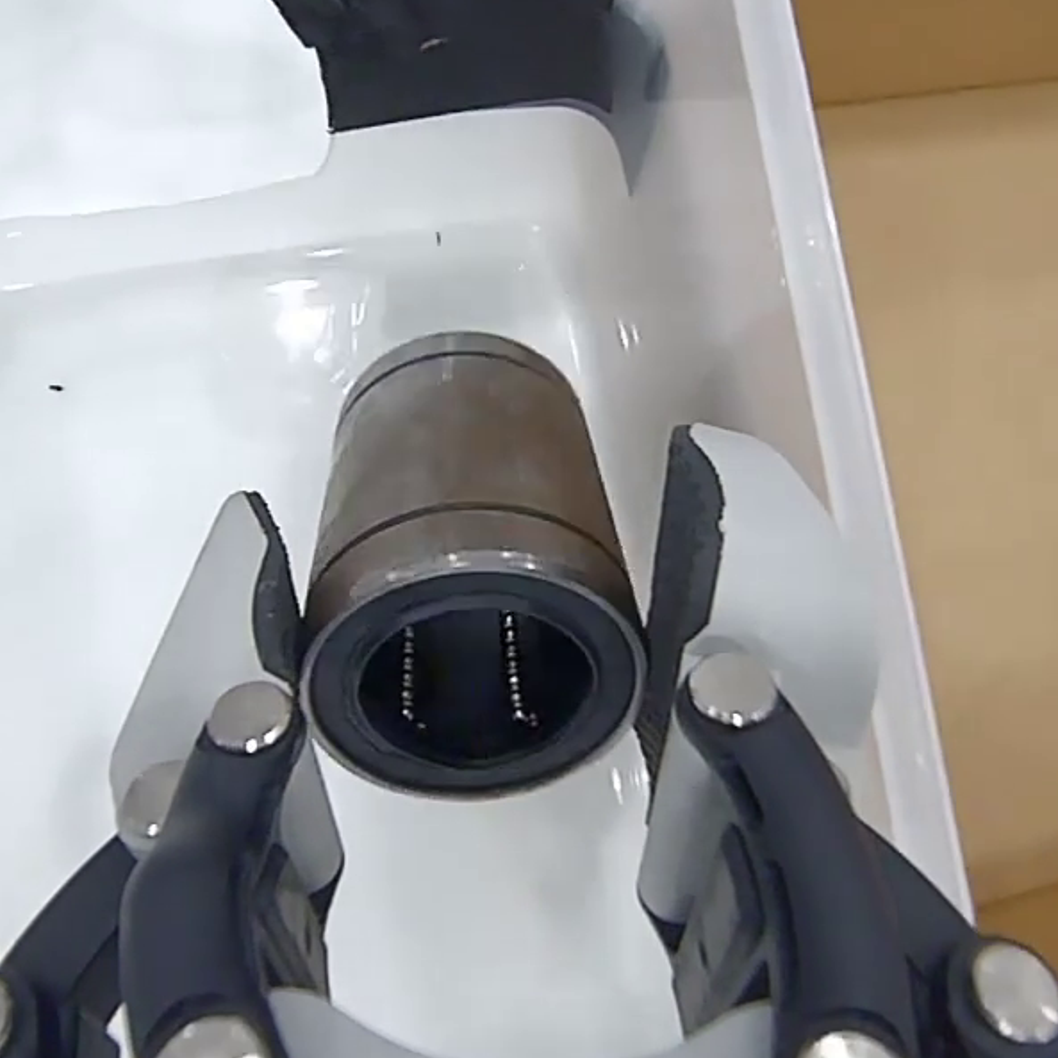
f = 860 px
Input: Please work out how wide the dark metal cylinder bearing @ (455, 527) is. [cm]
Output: Somewhere near 4.2 centimetres.
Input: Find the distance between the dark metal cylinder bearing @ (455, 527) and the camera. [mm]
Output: About 109 millimetres.
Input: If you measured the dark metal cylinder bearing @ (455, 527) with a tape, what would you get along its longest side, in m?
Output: That's around 0.073 metres.
